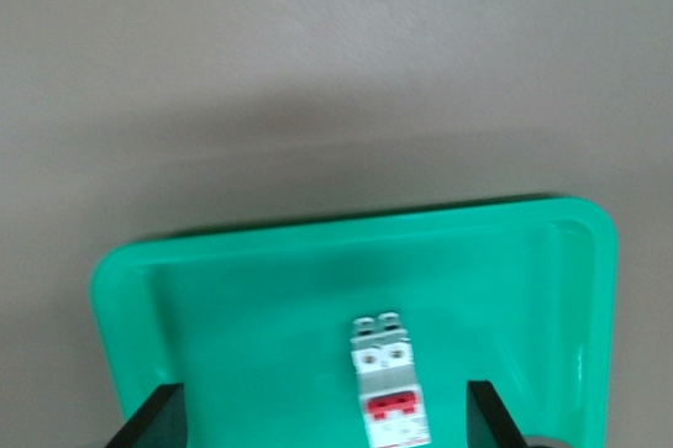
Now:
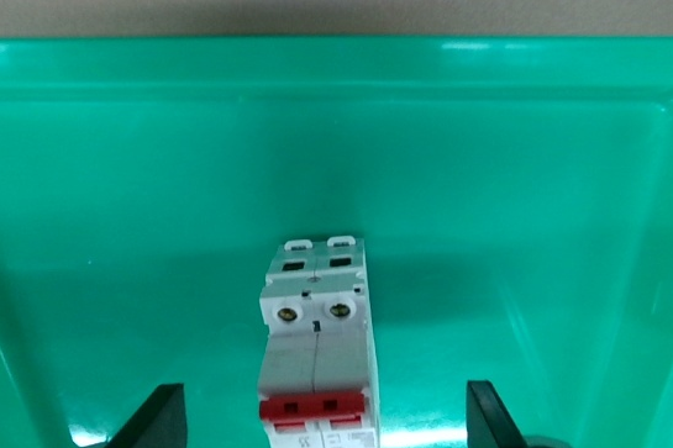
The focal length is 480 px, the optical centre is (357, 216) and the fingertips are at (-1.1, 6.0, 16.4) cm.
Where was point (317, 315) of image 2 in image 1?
[386, 357]
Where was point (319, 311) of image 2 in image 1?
[387, 355]
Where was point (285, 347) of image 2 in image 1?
[371, 377]
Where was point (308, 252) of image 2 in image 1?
[370, 324]
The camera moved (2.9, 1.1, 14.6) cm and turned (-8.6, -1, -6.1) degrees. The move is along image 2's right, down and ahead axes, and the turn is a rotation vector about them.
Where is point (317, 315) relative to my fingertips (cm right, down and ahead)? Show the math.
Same point in image 1: (386, 357)
Lens distortion: small
Without the rotation = (386, 357) rotated by (8.6, 1, 6.1) degrees = (382, 284)
Parallax in x = 382 - 317 = 65 px
Pixels from centre = 382 - 357 = 25 px
Depth = (focal length * move right - pixels from centre * move ahead) / parallax = (480 * 2.9 - 25 * 14.6) / 65 = (1392 - 365) / 65 = 1027 / 65 = 15.8 cm
Right of the camera = (x - centre x) * depth / focal length = (317 - 357) * 15.8 / 480 = -1.3 cm
Down from the camera = (y - centre y) * depth / focal length = (315 - 216) * 15.8 / 480 = 3.3 cm
From the fingertips = (right, down, depth) - fingertips = (-1.3, 3.3, 15.8) - (-1.1, 6.0, 16.4) = (-0.2, -2.7, -0.6) cm
Between the fingers? no
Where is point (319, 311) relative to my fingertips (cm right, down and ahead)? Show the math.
Same point in image 1: (387, 355)
Lens distortion: small
Without the rotation = (387, 355) rotated by (8.6, 1, 6.1) degrees = (384, 283)
Parallax in x = 384 - 319 = 65 px
Pixels from centre = 384 - 357 = 27 px
Depth = (focal length * move right - pixels from centre * move ahead) / parallax = (480 * 2.9 - 27 * 14.6) / 65 = (1392 - 394.2) / 65 = 997.8 / 65 = 15.4 cm
Right of the camera = (x - centre x) * depth / focal length = (319 - 357) * 15.4 / 480 = -1.2 cm
Down from the camera = (y - centre y) * depth / focal length = (311 - 216) * 15.4 / 480 = 3.0 cm
From the fingertips = (right, down, depth) - fingertips = (-1.2, 3.0, 15.4) - (-1.1, 6.0, 16.4) = (-0.1, -3.0, -1.0) cm
Between the fingers? no
